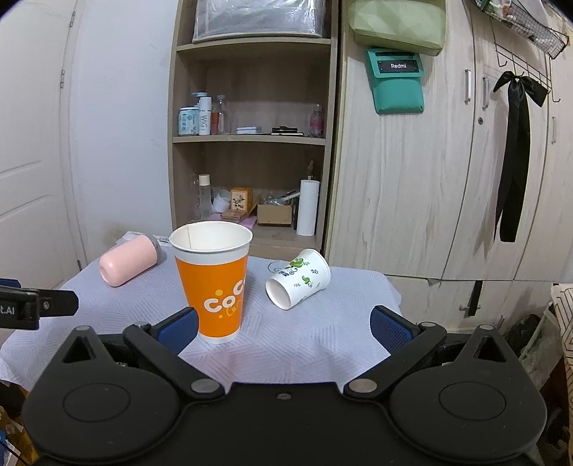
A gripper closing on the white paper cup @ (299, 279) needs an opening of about 5.7 cm.
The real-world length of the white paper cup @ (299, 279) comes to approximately 10.0 cm.
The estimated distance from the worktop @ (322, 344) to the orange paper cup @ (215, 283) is 15.9 cm.
